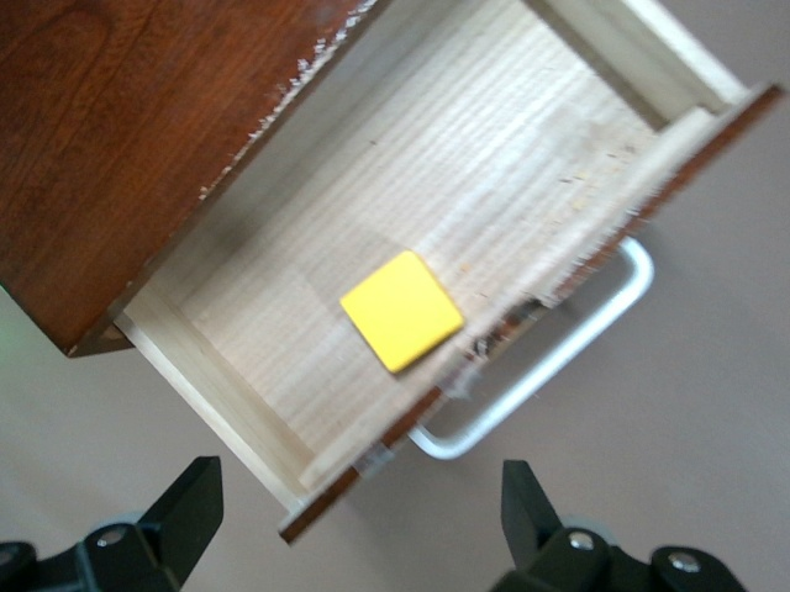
Input: Is the small yellow block located at (401, 308) less than 9 inches from where the fingers end? Reply YES or NO.
Output: YES
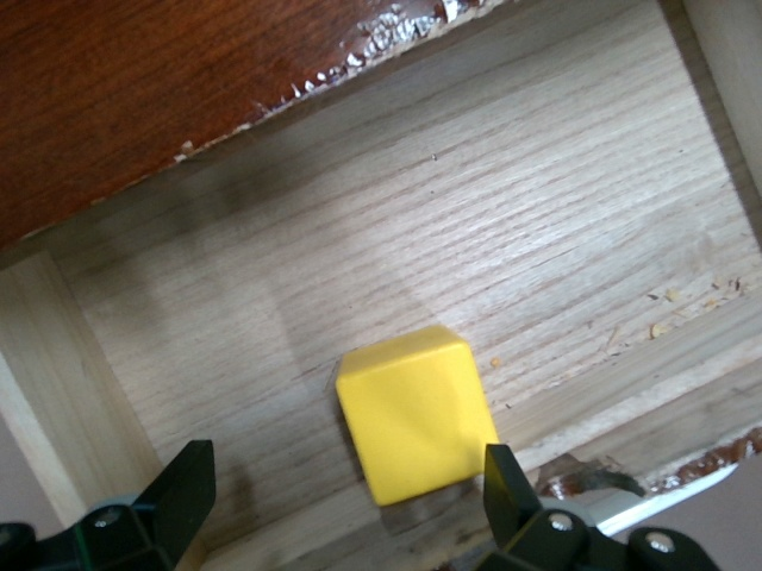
Input: Is the small yellow block located at (411, 395) less than 0.7 inches from where the fingers end? Reply YES or NO.
Output: NO
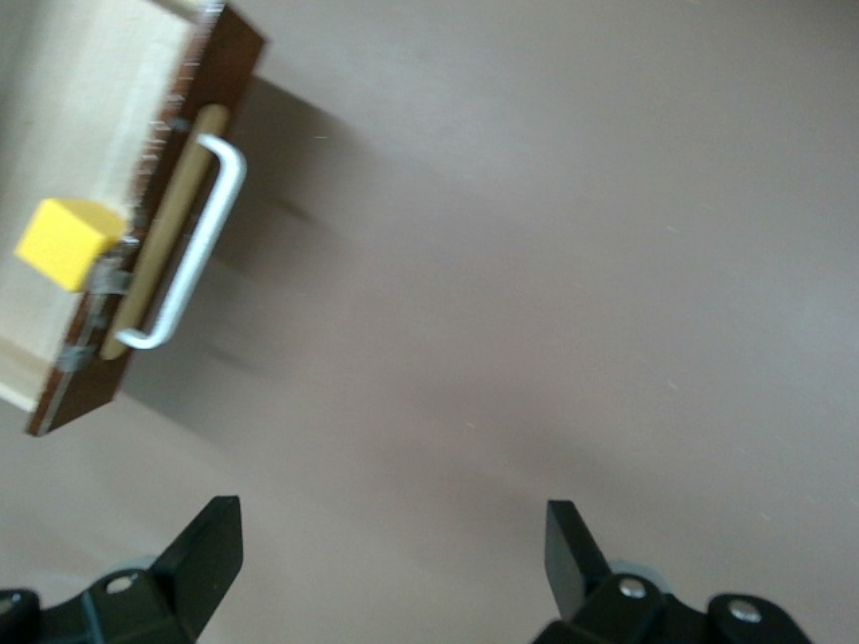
Input: Is the small yellow block located at (70, 231) less than 30 inches from where the fingers end? Reply YES or NO.
Output: YES
